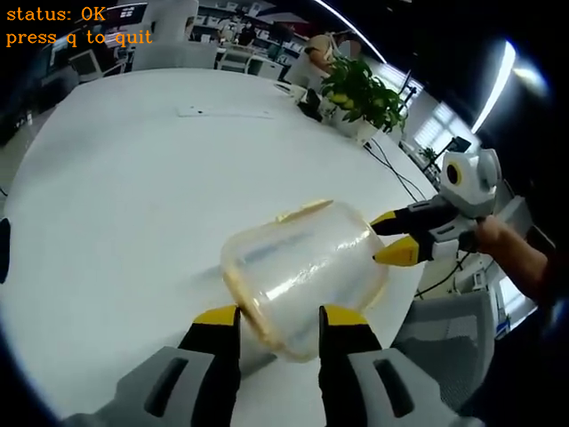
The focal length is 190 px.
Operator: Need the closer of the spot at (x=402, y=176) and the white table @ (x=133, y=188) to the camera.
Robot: the white table @ (x=133, y=188)
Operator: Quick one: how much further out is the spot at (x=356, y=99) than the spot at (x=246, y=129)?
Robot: 172 mm
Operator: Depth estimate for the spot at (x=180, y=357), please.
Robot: 49 mm
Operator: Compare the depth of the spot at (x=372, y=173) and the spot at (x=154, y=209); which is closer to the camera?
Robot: the spot at (x=154, y=209)
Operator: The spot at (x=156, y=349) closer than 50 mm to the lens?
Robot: no
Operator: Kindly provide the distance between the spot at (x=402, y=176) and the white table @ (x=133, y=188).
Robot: 965 mm
